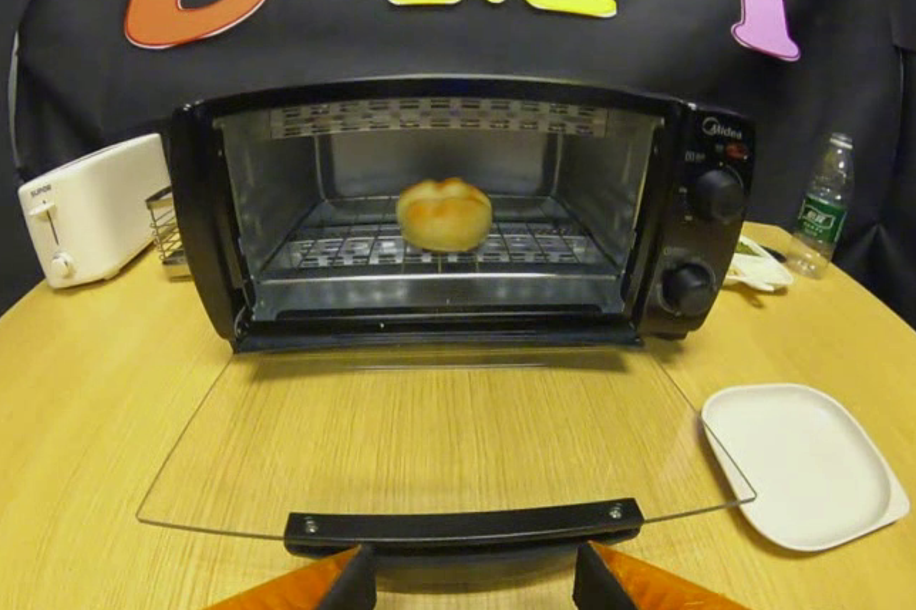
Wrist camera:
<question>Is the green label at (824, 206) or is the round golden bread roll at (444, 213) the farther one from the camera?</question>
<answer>It's the green label.</answer>
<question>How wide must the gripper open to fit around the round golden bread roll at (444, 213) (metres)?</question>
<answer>That'd be about 0.067 m.</answer>
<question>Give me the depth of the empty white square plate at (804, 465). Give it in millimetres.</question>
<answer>It's roughly 211 mm from the lens.</answer>
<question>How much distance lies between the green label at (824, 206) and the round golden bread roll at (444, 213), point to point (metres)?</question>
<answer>About 0.425 m.</answer>
